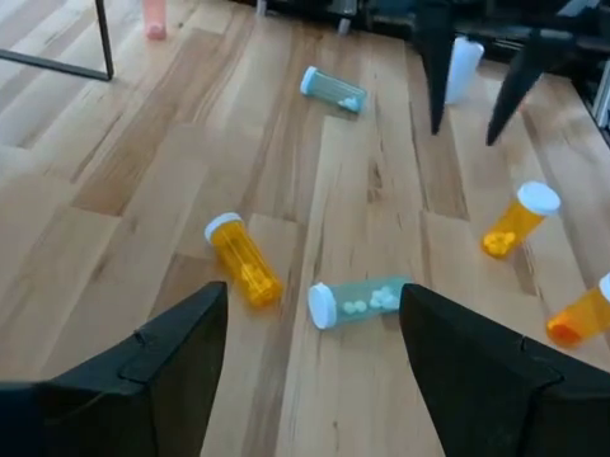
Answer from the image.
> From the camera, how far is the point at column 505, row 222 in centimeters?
Roughly 31.8 cm from the viewpoint.
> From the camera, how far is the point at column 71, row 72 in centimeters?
Roughly 37.7 cm from the viewpoint.
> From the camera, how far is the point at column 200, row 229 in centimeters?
Roughly 29.5 cm from the viewpoint.
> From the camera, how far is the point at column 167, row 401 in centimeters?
Roughly 6.1 cm from the viewpoint.
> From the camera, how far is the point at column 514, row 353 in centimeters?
Roughly 7.0 cm from the viewpoint.
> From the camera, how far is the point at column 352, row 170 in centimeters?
Roughly 36.5 cm from the viewpoint.
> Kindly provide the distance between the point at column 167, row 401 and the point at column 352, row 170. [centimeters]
Approximately 32.0 cm.
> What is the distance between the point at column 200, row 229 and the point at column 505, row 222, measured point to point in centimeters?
approx 22.8 cm
